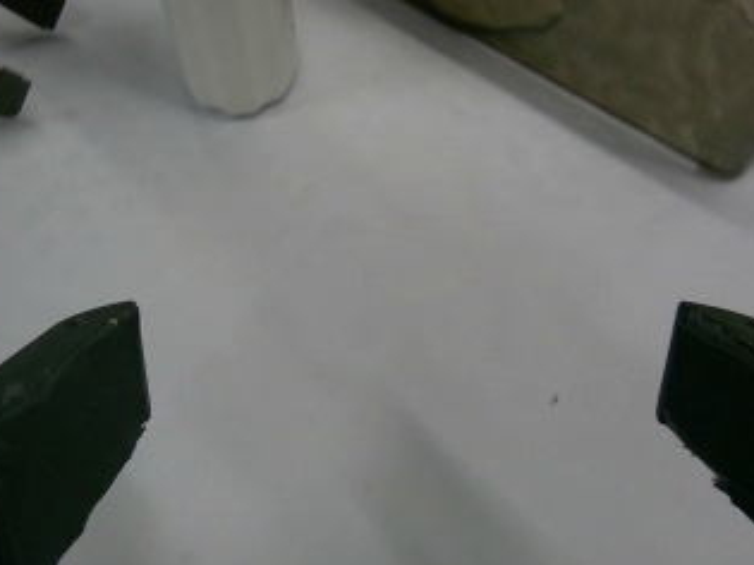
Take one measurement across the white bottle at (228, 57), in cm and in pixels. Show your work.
Real size: about 4.9 cm
Opposite edges: (180, 57), (295, 57)
Size in the image = 295 - 180 = 115 px
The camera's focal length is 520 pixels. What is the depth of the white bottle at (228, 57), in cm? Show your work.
Distance from the camera = focal length * real size / size in the image = 520 * 4.9 / 115 = 22.2 cm
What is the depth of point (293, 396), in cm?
16.0
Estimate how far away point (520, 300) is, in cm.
18.0
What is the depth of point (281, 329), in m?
0.174
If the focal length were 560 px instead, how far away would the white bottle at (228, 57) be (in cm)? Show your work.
Distance from the camera = focal length * real size / size in the image = 560 * 4.9 / 115 = 23.9 cm
